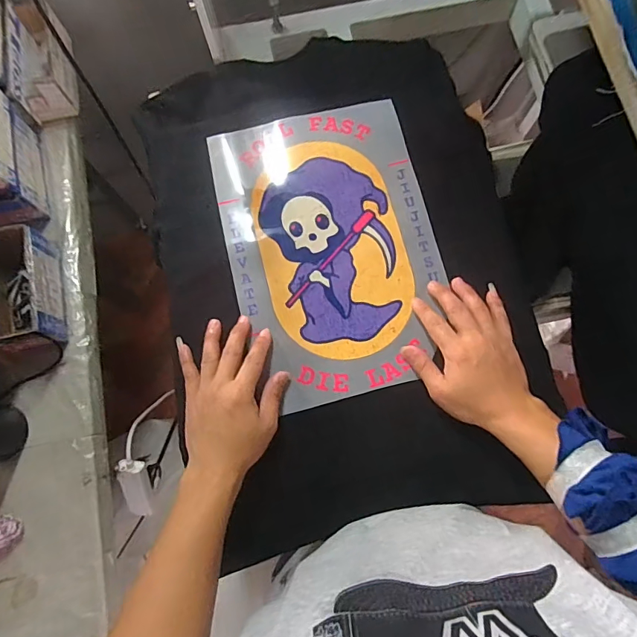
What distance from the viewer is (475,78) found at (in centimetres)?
113.5

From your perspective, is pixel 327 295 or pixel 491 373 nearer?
pixel 491 373

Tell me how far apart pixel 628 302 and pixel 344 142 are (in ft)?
1.33

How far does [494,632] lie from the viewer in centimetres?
24.5

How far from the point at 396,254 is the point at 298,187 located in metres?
0.15

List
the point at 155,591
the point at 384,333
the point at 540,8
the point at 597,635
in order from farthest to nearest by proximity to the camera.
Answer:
the point at 540,8
the point at 384,333
the point at 155,591
the point at 597,635

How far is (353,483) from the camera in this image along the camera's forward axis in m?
0.47

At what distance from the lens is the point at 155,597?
0.35 metres

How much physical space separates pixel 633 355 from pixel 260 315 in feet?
1.53

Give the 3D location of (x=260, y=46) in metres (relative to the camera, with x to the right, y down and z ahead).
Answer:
(-0.100, -0.464, 0.743)

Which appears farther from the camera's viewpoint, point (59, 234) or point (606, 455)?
point (59, 234)

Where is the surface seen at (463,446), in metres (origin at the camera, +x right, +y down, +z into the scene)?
(0.154, 0.136, 0.462)

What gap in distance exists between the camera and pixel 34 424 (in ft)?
2.05

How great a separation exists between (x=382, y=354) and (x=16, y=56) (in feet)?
2.40

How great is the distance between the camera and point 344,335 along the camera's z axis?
0.50 metres

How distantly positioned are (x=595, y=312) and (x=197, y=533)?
0.55m

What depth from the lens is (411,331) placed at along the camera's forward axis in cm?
50.2

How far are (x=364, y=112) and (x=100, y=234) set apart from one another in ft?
3.72

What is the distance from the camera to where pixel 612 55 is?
0.48m

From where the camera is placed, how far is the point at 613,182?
1.684ft

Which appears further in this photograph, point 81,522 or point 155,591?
point 81,522

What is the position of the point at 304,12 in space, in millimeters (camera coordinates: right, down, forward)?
(-23, -518, 736)

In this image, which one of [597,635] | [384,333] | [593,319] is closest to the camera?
[597,635]
